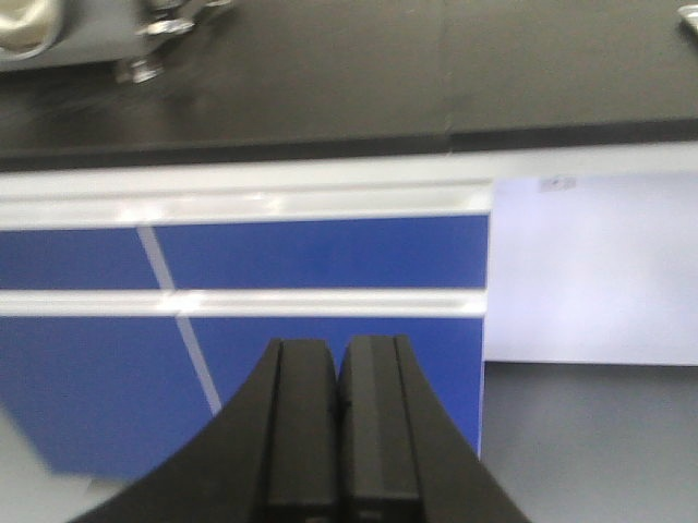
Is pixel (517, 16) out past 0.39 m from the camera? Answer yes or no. Yes
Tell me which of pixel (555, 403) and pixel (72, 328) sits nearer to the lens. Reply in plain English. Pixel (72, 328) is closest.
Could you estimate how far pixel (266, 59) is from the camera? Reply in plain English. It's roughly 0.723 m from the lens.
